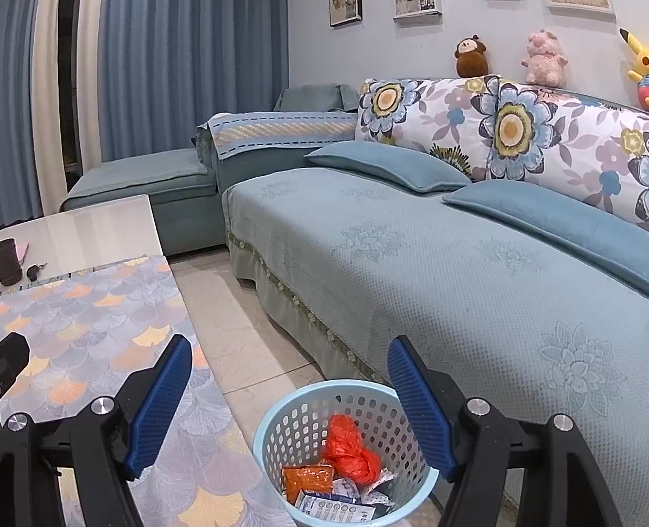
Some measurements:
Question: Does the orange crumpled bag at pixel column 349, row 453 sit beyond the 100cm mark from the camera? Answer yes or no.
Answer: no

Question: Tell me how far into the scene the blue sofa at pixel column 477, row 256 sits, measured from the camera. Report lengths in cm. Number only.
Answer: 55.7

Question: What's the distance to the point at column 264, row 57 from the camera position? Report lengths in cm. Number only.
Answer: 216.6

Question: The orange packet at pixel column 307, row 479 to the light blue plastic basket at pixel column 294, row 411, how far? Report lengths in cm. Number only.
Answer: 13.3

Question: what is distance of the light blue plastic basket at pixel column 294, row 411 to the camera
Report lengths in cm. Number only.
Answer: 49.0

